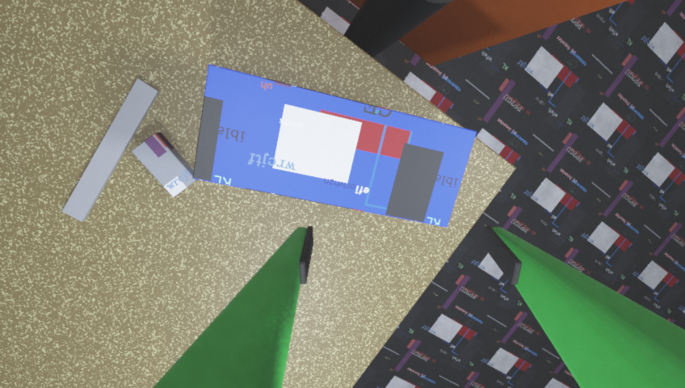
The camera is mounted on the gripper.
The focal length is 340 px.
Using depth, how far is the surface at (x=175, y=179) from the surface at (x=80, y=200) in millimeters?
114 mm
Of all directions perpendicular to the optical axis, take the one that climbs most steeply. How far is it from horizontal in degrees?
16 deg
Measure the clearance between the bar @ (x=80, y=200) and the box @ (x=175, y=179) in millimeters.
10 mm
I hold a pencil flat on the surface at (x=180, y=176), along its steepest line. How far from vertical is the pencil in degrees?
90 deg
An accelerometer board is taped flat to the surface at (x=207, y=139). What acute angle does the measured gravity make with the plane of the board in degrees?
90 deg
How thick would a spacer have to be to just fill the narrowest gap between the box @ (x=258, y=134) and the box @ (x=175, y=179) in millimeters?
40 mm
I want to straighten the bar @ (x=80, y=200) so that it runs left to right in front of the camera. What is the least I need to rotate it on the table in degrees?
55 deg
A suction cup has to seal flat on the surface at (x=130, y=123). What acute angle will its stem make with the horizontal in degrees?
90 deg
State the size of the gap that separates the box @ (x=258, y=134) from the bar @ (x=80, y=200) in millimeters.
81 mm
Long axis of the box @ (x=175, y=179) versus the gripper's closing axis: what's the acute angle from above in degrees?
55 deg
